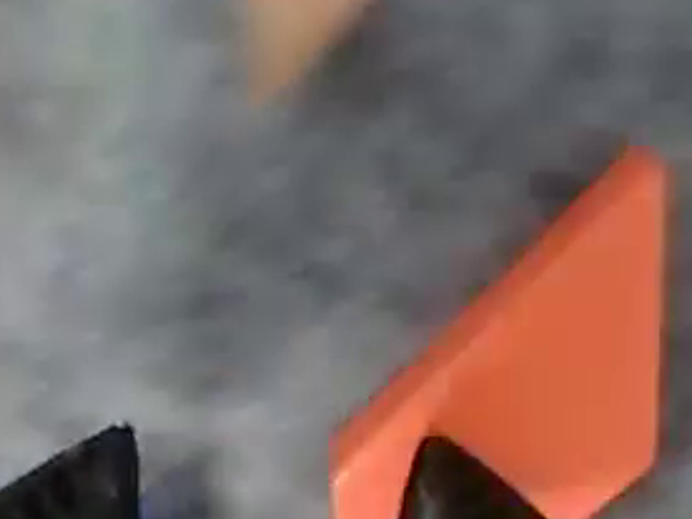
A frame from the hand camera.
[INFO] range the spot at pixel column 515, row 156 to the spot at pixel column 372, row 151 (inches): 0.5
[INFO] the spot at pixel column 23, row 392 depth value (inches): 4.9
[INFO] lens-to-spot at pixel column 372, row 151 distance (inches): 4.5
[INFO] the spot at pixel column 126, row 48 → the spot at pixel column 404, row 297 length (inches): 1.5
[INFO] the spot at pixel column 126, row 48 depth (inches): 4.2
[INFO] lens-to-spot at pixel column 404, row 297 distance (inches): 4.8
